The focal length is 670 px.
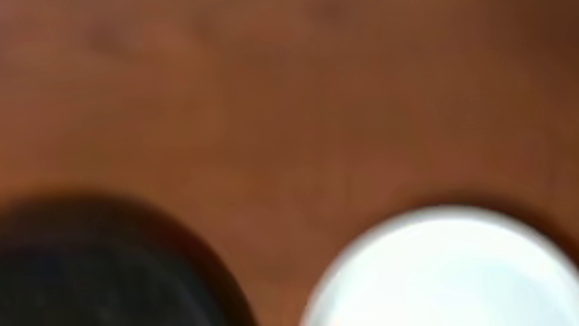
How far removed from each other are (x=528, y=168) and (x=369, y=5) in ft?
0.618

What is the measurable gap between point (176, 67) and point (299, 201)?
16.9 cm

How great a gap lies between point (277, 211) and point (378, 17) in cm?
17.3

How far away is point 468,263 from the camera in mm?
423

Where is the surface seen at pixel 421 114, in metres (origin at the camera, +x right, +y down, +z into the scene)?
(0.098, -0.036, 0.487)

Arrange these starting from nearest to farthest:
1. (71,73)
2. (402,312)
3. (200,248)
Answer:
(402,312)
(200,248)
(71,73)

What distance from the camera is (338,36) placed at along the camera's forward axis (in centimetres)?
53.5

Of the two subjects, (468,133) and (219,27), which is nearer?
(468,133)

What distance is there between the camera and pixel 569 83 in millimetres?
455

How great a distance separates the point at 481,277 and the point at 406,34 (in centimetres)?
20.2

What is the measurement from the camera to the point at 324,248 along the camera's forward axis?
0.477 metres

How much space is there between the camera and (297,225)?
1.606 feet

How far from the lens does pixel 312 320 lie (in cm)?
43.5

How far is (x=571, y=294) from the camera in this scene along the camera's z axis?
15.44 inches

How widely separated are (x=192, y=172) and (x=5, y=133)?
0.186 metres

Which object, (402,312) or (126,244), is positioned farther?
(126,244)

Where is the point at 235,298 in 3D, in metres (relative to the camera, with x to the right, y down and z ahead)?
(-0.035, 0.095, 0.486)

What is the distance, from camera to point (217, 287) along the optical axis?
1.621 feet

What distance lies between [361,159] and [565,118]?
15.0cm

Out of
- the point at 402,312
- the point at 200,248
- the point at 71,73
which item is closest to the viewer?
the point at 402,312

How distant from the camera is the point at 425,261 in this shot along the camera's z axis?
0.433 m

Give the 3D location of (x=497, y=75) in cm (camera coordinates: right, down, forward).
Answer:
(15.4, -6.5, 47.7)

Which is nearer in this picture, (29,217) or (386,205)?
(386,205)
